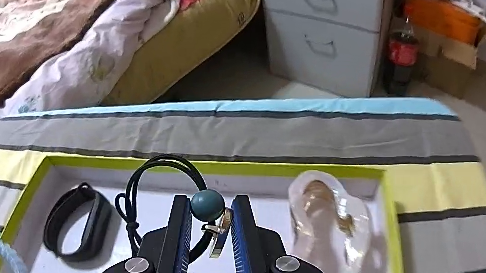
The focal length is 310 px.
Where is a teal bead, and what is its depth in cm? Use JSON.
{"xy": [206, 204], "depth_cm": 12.1}
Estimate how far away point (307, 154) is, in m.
0.238
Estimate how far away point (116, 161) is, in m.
0.232
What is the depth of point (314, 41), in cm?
89.3
